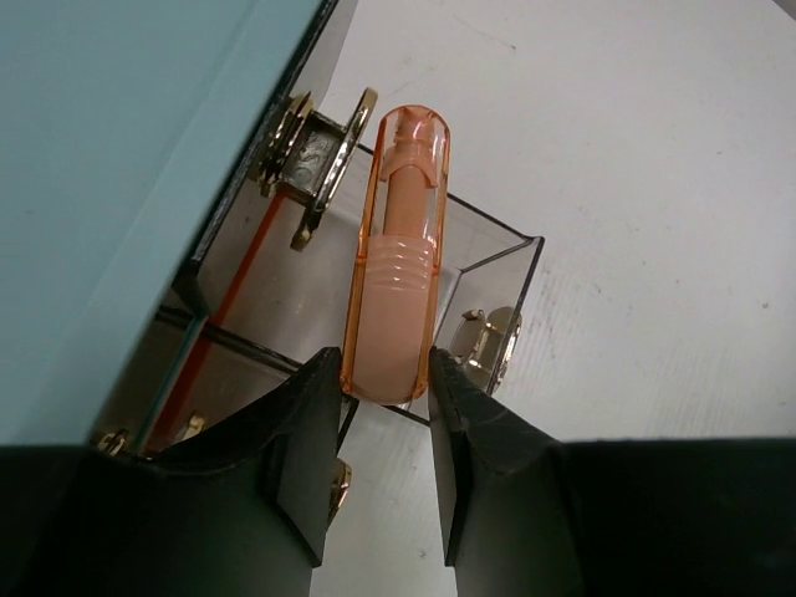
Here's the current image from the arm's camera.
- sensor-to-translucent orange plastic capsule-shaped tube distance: 13.2 centimetres
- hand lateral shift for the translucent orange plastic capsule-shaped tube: Right by 0.5 centimetres
